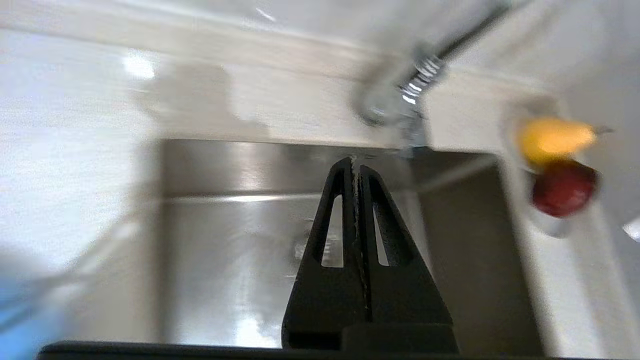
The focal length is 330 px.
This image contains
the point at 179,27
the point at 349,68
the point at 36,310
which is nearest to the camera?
the point at 36,310

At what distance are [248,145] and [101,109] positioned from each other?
13.7 cm

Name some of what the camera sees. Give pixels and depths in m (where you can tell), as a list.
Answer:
- sink (240, 170)
- plate (20, 320): 0.224 m

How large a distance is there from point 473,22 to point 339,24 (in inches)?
5.17

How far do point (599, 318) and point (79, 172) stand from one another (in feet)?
2.319

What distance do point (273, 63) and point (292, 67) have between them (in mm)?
25

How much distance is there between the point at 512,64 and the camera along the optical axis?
46.4cm

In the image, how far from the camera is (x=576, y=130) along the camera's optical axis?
0.508 m

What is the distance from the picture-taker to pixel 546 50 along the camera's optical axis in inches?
17.49

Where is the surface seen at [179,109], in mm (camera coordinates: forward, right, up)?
(325, -142, 76)

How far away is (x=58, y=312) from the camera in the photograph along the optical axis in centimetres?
23.6

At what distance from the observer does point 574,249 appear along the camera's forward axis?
53.0 centimetres

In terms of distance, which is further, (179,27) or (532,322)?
(532,322)

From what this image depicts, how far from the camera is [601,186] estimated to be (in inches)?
20.25

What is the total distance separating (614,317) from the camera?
48.5 cm

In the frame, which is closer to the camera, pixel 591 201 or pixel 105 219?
pixel 105 219

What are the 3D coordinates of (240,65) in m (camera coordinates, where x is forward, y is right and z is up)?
(0.370, -0.092, 0.136)

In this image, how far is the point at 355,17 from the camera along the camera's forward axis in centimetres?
33.9
